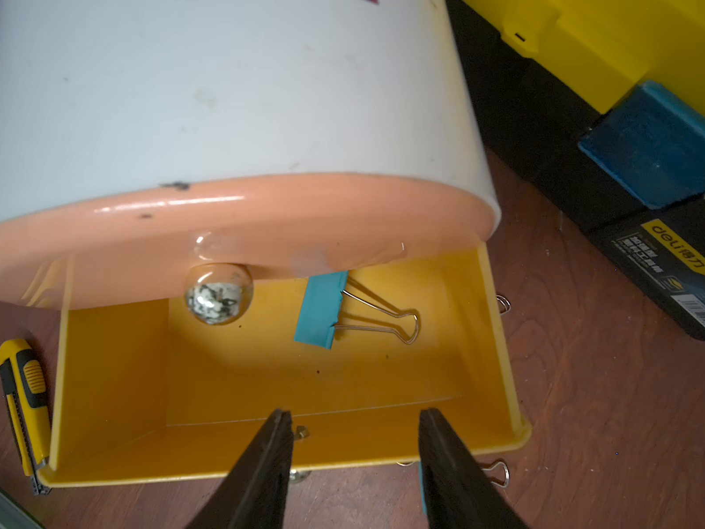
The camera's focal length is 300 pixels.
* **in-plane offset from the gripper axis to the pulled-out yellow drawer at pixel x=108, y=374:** 144 mm to the left; 43 mm down.
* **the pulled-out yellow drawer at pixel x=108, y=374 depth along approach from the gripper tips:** 61 mm.
